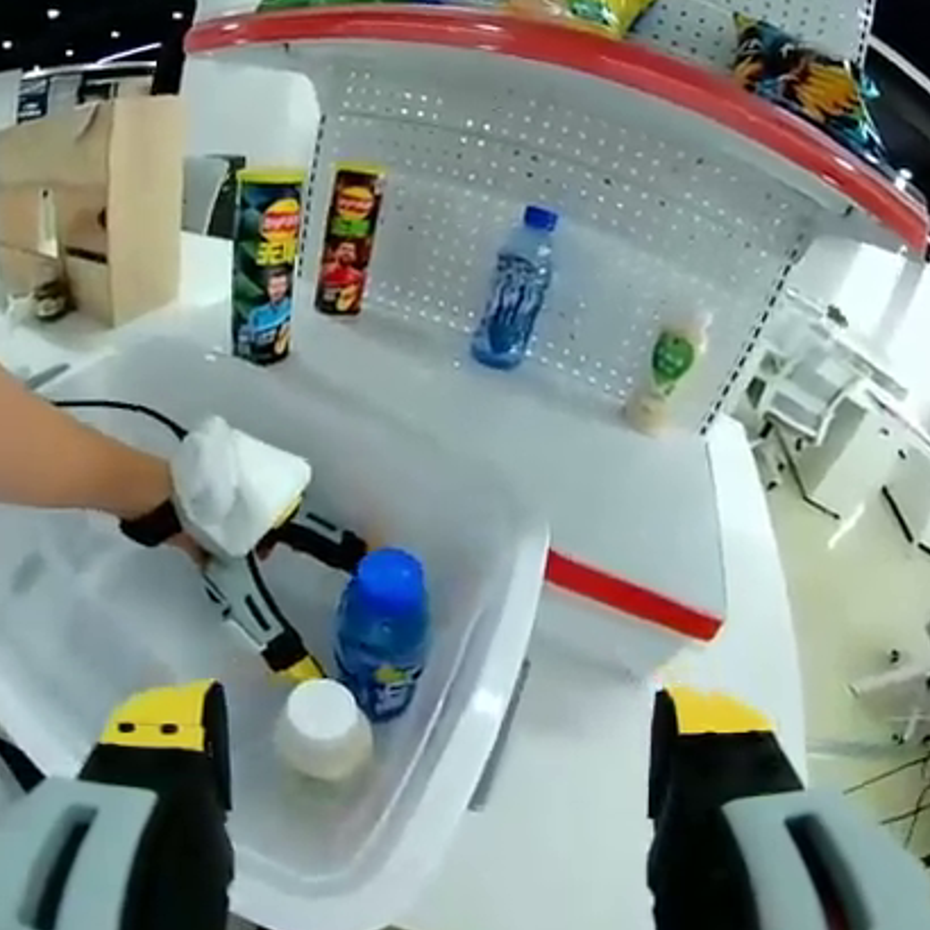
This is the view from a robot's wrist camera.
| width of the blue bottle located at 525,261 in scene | 6.5 cm |
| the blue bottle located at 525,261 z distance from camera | 51.7 cm |
